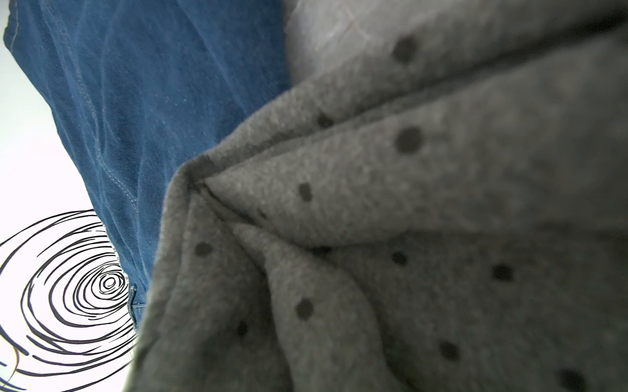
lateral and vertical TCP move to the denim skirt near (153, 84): left 76 mm, up 85 mm
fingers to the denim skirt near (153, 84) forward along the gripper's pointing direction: 54 mm
